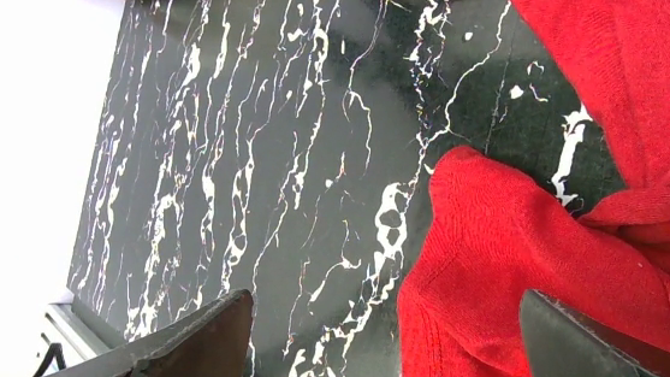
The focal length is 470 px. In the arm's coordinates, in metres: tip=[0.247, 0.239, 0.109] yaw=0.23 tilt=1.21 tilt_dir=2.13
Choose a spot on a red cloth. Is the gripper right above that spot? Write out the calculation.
Red cloth: pixel (656, 31)
Spot straight below the gripper: (498, 313)
Gap right in the image ~ 0.076 m
Gap up in the image ~ 0.095 m
Image right, in the arm's axes = (cos(yaw), sin(yaw)) = (cos(0.23), sin(0.23)) = (0.974, 0.228)
Image up, in the arm's axes = (-sin(yaw), cos(yaw)) = (-0.228, 0.974)
Move = gap right * image right + gap up * image up = 0.076 * (0.974, 0.228) + 0.095 * (-0.228, 0.974) = (0.052, 0.110) m
New position = tip + move = (0.247, 0.239) + (0.052, 0.110) = (0.299, 0.349) m
Length of the move = sqrt(0.052**2 + 0.110**2) = 0.122 m
Lined up (within 0.02 m)? 0.122 >= 0.02, so no
